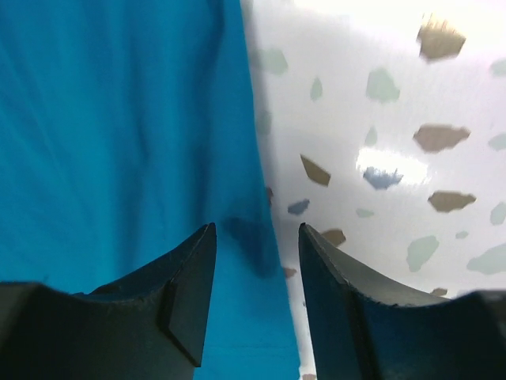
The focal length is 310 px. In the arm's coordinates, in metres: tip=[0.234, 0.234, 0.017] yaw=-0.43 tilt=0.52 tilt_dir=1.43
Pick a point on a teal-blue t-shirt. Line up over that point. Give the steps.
Teal-blue t-shirt: at (118, 142)
Spot straight below the gripper: (259, 223)
Gap right in the picture ≈ -0.069 m
Gap up in the picture ≈ 0.041 m
Picture right, in the arm's axes = (cos(yaw), sin(yaw)) = (cos(-0.43), sin(-0.43)) = (0.909, -0.417)
Picture up, in the arm's axes = (-sin(yaw), cos(yaw)) = (0.417, 0.909)
Move = gap right × picture right + gap up × picture up = -0.069 × (0.909, -0.417) + 0.041 × (0.417, 0.909) = (-0.046, 0.066) m
Goal = tip + move = (0.234, 0.234) + (-0.046, 0.066) = (0.188, 0.300) m
Length of the move = √((-0.046)² + 0.066²) = 0.080 m
Lined up already (within 0.02 m)? 0.080 ≥ 0.02, so no
